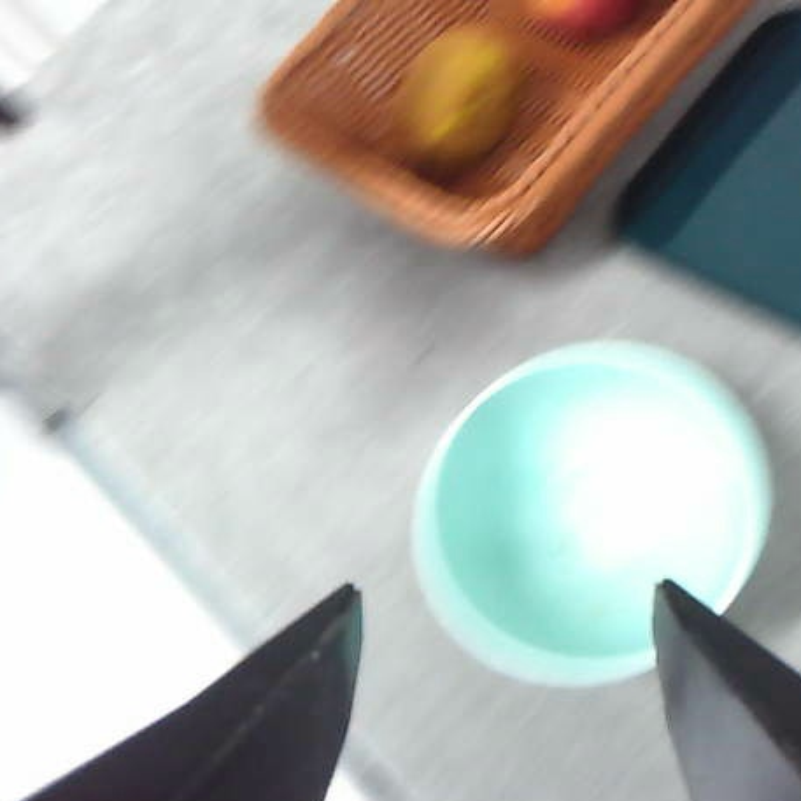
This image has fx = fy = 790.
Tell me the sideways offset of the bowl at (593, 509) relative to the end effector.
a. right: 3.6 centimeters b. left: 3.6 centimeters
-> a. right: 3.6 centimeters
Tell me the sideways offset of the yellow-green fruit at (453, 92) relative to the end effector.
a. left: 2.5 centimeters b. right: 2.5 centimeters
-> a. left: 2.5 centimeters
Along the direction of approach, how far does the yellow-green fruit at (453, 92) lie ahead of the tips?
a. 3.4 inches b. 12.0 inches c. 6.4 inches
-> b. 12.0 inches
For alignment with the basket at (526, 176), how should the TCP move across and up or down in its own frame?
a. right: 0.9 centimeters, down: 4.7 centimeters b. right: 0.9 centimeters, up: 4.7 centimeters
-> b. right: 0.9 centimeters, up: 4.7 centimeters
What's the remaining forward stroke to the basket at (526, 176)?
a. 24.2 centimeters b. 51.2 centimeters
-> a. 24.2 centimeters
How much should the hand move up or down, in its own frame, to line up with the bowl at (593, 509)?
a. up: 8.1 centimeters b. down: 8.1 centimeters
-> b. down: 8.1 centimeters
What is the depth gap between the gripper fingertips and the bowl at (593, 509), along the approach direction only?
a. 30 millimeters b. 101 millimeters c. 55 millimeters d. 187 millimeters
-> d. 187 millimeters
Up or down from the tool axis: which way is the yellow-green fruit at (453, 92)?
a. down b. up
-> b. up
